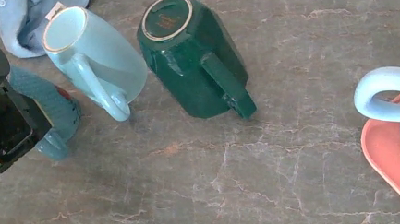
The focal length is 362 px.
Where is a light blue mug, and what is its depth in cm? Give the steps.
Location: (95, 61)
Edge pixels: (51, 17), (137, 96)
Apparent size = sqrt((137 - 51)^2 + (96 - 17)^2) = 117 px
Physical size: about 12.5 cm
Distance = focal length * physical size / apparent size = 362 * 12.5 / 117 = 38.7 cm
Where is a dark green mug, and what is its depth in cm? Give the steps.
Location: (191, 56)
Edge pixels: (162, 82), (232, 42)
Apparent size = sqrt((232 - 162)^2 + (82 - 42)^2) = 81 px
Physical size: about 7.4 cm
Distance = focal length * physical size / apparent size = 362 * 7.4 / 81 = 33.1 cm
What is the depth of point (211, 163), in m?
0.364
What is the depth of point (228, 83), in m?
0.311
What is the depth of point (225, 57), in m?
0.323
